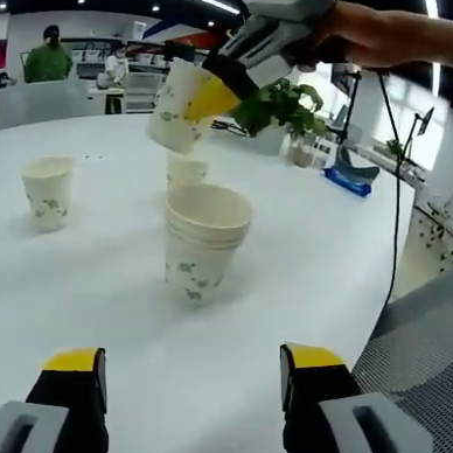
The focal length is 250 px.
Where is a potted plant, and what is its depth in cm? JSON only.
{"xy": [273, 111], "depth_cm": 70.6}
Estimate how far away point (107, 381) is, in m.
0.162
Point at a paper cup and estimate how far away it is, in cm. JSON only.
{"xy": [209, 217], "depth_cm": 23.6}
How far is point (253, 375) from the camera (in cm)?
18.4
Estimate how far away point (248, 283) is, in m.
0.278
